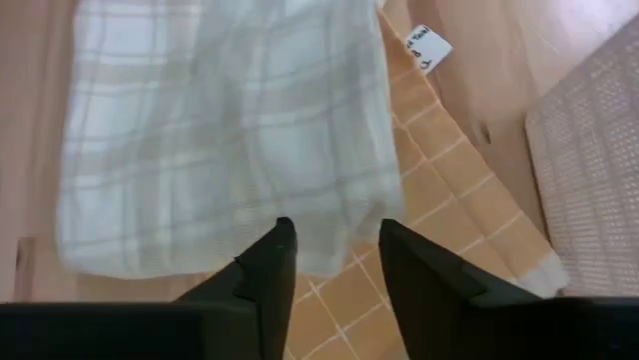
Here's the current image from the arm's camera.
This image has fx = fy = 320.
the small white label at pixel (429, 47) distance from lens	27 centimetres
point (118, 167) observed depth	22 centimetres
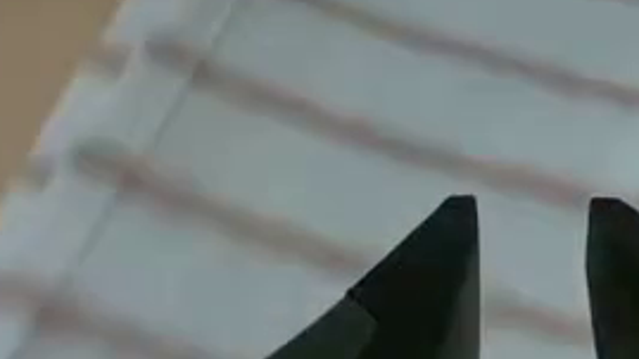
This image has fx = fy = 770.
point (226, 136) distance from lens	21 centimetres
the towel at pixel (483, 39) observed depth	21 centimetres
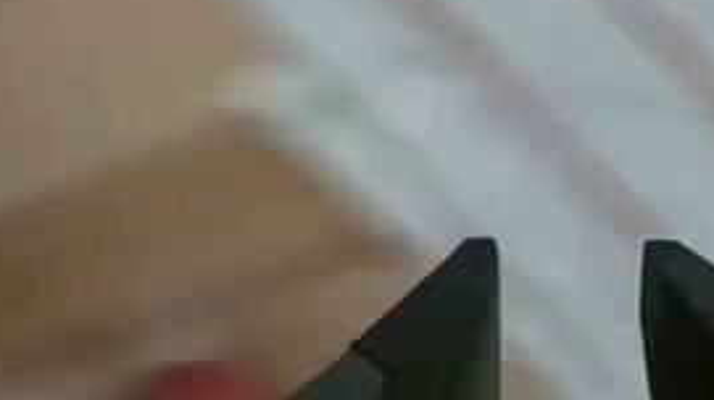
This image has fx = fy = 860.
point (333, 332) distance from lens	21 centimetres
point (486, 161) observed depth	20 centimetres
